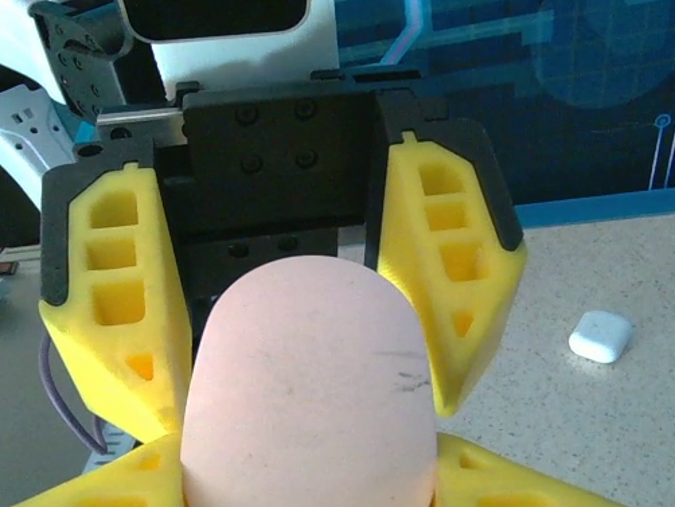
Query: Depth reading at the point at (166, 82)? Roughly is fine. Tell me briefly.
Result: Roughly 151 mm.
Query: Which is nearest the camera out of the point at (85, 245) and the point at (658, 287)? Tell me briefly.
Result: The point at (85, 245), by the look of it.
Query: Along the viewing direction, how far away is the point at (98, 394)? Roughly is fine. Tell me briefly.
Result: Around 102 mm.
